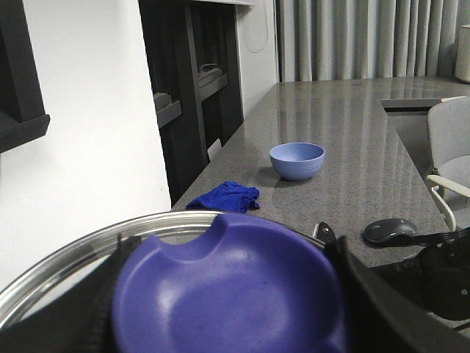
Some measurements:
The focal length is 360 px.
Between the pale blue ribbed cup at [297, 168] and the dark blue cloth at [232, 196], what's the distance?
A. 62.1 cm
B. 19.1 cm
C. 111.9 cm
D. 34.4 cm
B. 19.1 cm
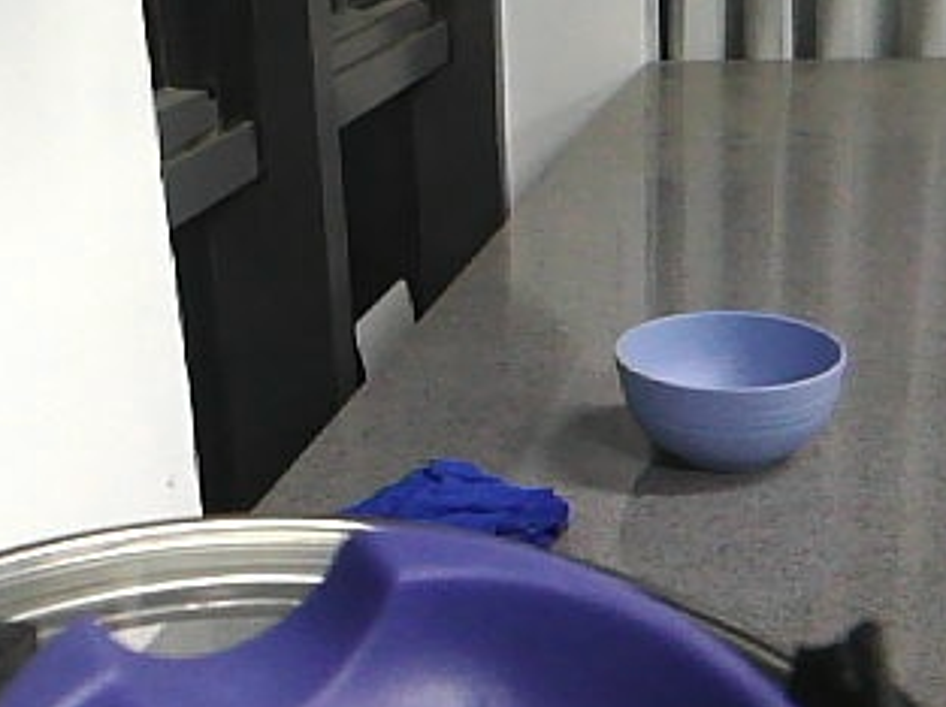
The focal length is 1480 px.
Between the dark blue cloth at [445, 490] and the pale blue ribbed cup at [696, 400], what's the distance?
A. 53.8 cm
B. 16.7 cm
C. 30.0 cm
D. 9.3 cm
B. 16.7 cm
